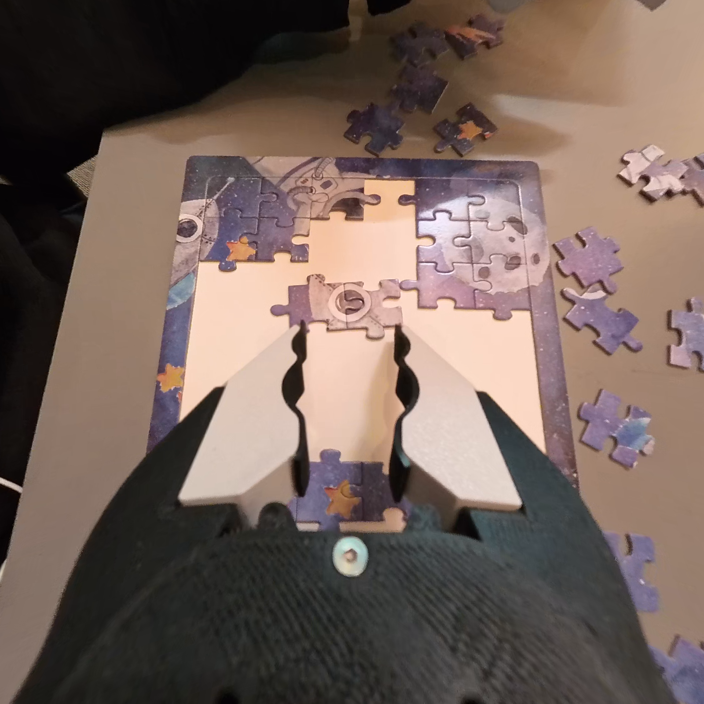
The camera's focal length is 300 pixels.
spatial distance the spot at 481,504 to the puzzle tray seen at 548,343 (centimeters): 13.3
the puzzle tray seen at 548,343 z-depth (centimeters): 16.2
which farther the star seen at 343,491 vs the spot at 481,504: star seen at 343,491
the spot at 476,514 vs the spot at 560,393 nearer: spot at 476,514
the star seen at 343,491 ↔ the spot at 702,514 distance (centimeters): 17.7
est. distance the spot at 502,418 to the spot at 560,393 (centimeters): 10.1
